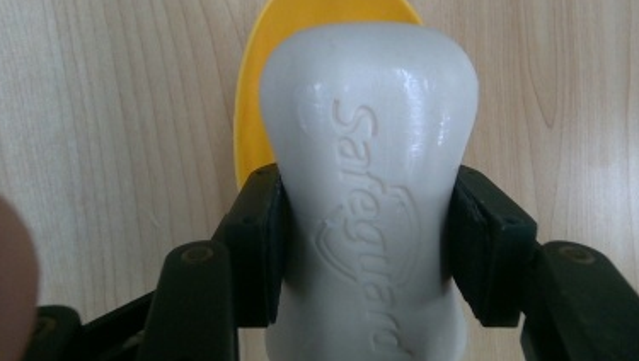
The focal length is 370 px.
distance from camera to pixel (581, 280)?
a: 2 inches
b: 1 inch
-> a
Depth of pixel (348, 186) from the viewer?
a: 3 inches
b: 12 inches
c: 5 inches
d: 7 inches
-> a
which is nearer, the white soap bar at (368, 200) or pixel (191, 162)
a: the white soap bar at (368, 200)
b: pixel (191, 162)
-> a
How far away from the viewer does pixel (280, 348) sit?
a: 9 inches
b: 2 inches
c: 5 inches
d: 3 inches
-> d
